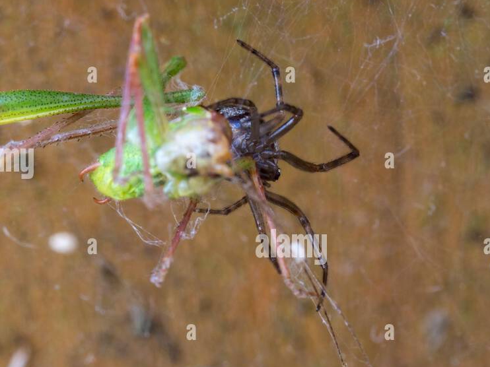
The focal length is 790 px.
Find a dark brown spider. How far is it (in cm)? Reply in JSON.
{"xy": [268, 152], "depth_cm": 6.4}
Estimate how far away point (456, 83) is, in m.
0.078
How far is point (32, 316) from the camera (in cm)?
8.2
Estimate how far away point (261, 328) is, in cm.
8.4
